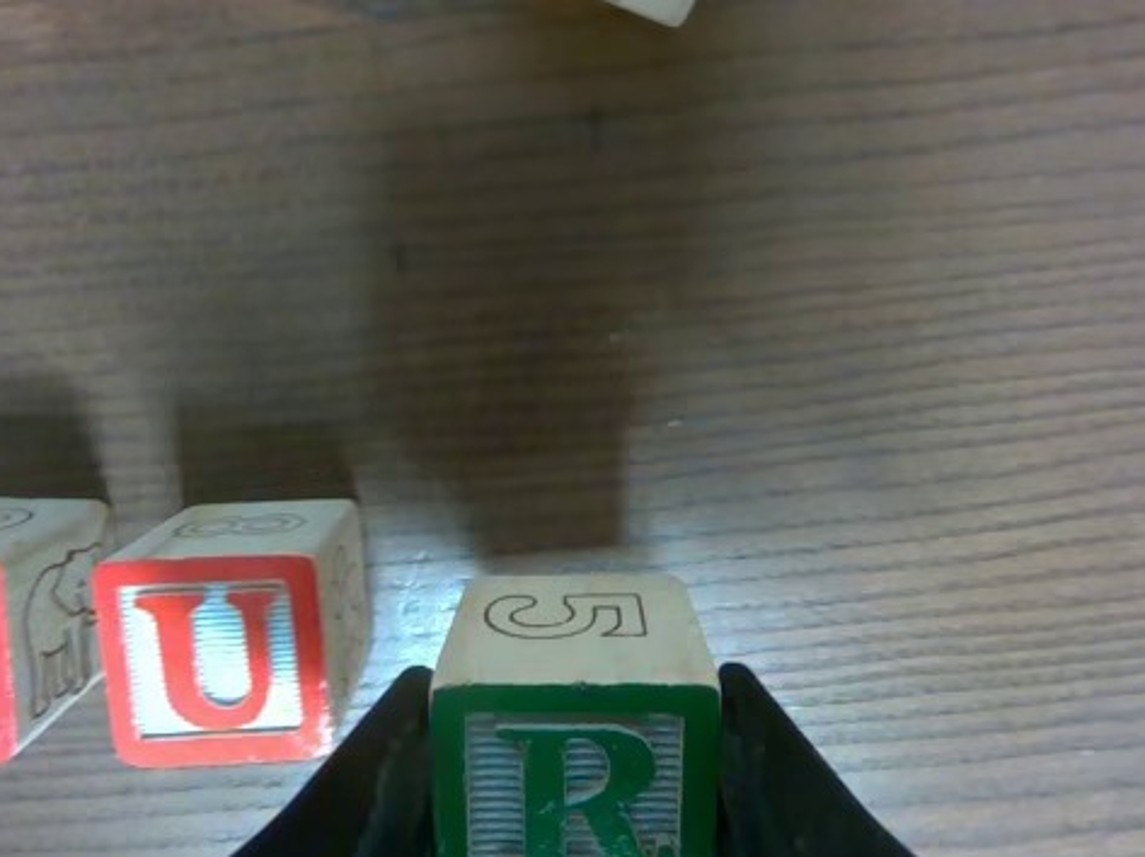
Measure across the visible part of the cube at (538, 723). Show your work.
Real size ≈ 2.8 cm
Endpoints: (432, 723), (717, 723)
Size in pixels = 717 - 432 = 285 px
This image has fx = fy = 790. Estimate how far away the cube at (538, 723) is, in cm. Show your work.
Distance from the camera = focal length · real size / size in pixels = 790 · 2.8 / 285 = 7.8 cm
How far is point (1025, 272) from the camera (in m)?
0.13
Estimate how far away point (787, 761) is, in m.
0.07
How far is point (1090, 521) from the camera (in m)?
0.14
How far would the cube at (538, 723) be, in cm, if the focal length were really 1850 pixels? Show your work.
Distance from the camera = focal length · real size / size in pixels = 1850 · 2.8 / 285 = 18.2 cm
